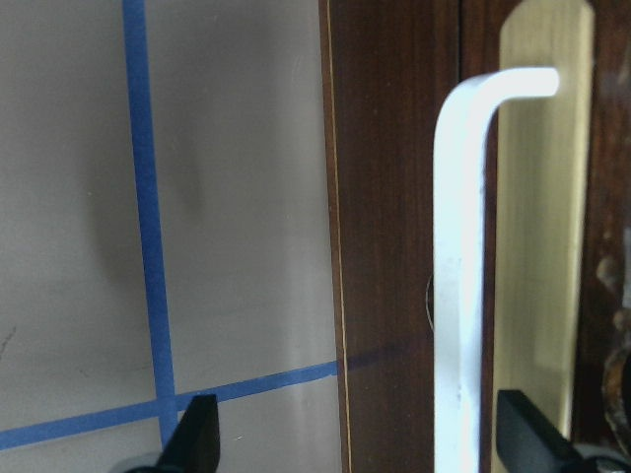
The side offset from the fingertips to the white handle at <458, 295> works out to 2.7 centimetres right.
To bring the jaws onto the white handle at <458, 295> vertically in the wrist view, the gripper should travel 4.5 centimetres up.
